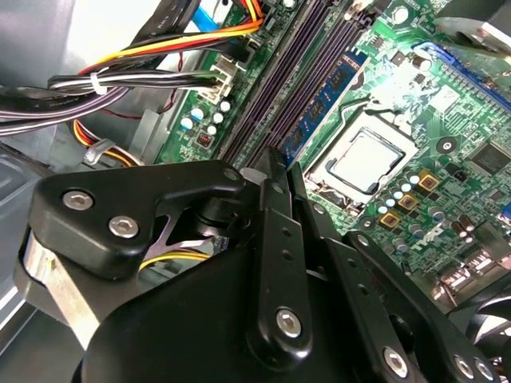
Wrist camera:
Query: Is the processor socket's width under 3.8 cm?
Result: nope
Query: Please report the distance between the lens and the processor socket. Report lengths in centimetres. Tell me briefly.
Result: Depth: 20.1 cm.
